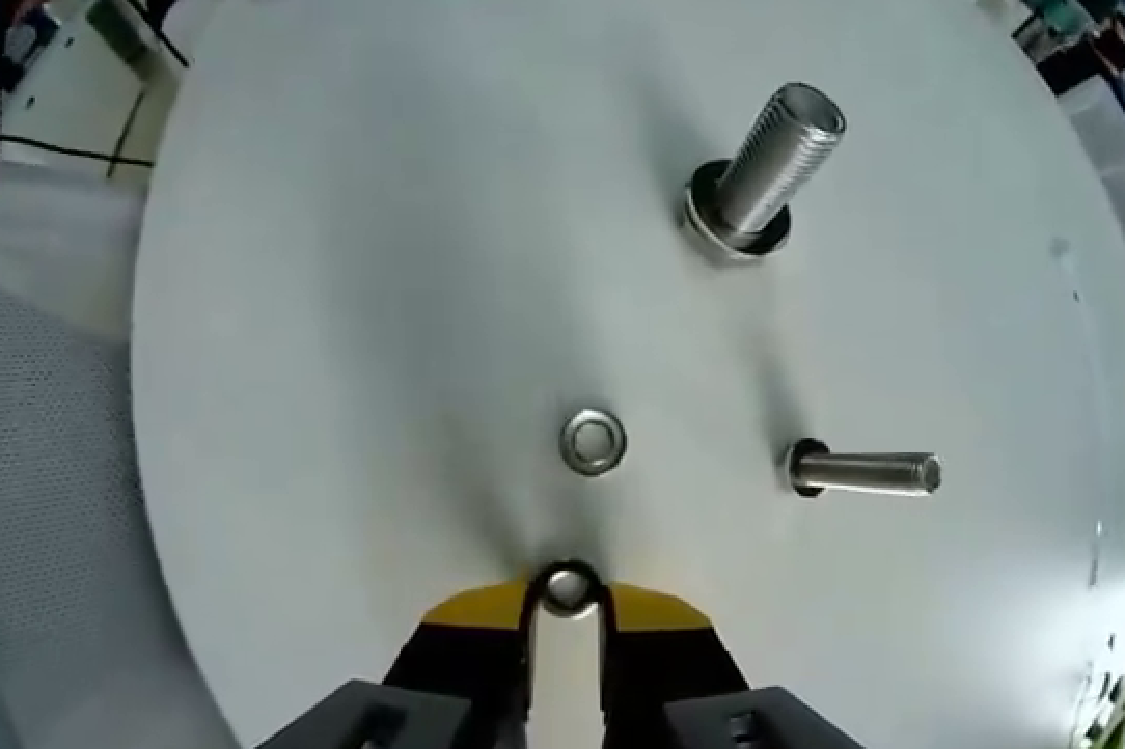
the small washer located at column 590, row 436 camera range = 12.7 centimetres
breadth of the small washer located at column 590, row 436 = 1.9 centimetres
